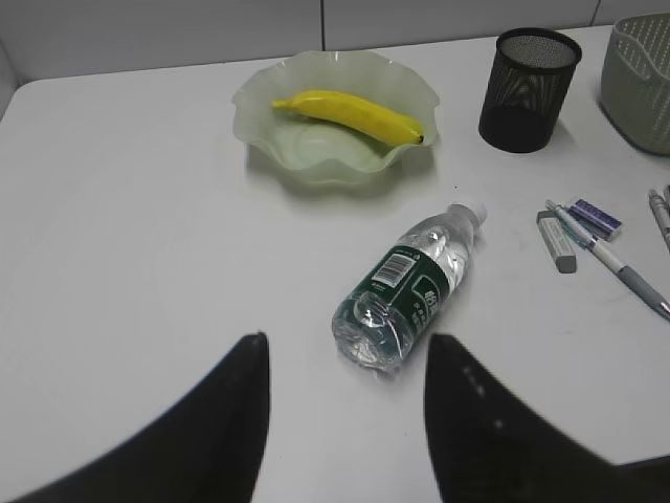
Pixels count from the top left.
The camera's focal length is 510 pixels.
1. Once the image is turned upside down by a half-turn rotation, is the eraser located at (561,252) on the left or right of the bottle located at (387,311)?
Left
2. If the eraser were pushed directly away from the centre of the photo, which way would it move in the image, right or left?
Right
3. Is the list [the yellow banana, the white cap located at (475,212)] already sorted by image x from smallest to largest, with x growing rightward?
Yes
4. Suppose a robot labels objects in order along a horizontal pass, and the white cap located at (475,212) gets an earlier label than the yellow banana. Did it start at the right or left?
Right
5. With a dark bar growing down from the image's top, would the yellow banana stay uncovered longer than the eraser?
No
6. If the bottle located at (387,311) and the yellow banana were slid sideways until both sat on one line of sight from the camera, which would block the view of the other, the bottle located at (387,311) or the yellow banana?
The bottle
